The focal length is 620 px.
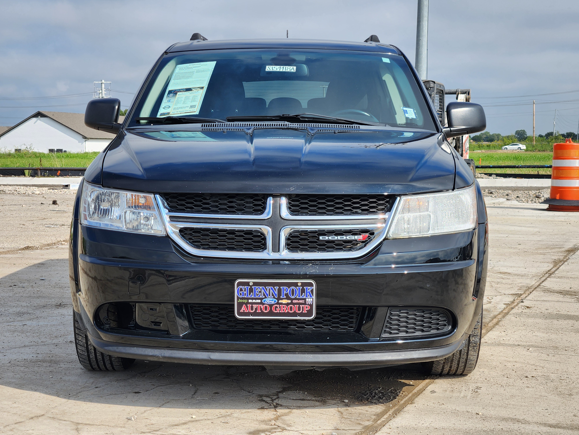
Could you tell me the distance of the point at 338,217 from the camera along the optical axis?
2496mm

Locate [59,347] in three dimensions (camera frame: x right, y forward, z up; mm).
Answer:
(-1355, 3656, -762)

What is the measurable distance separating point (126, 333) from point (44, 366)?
0.98 metres

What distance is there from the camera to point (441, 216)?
263 centimetres

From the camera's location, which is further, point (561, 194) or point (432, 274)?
point (561, 194)

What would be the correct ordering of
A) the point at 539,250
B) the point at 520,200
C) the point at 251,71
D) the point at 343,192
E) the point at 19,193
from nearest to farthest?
the point at 343,192 < the point at 251,71 < the point at 539,250 < the point at 520,200 < the point at 19,193

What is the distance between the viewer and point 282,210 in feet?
8.20

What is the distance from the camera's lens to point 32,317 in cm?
429

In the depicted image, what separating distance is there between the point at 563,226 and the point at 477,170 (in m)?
17.8

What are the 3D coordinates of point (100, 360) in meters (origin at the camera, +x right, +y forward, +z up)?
(-0.96, 3.18, -0.73)

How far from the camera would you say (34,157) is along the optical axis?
56.2m

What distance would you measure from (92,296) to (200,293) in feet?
1.68

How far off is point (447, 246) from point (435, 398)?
0.83m

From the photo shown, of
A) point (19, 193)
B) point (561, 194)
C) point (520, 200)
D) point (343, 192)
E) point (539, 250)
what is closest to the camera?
point (343, 192)

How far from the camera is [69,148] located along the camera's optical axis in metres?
74.1

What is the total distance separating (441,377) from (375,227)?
118 cm

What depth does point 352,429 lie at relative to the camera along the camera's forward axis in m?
2.56

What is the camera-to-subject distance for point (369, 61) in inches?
157

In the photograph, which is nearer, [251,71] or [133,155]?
[133,155]

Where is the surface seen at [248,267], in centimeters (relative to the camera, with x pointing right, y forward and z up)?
(-16, 246, -20)

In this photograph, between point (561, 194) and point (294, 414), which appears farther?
point (561, 194)

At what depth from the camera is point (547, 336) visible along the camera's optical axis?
3996 mm

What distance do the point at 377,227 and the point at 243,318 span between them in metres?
0.65
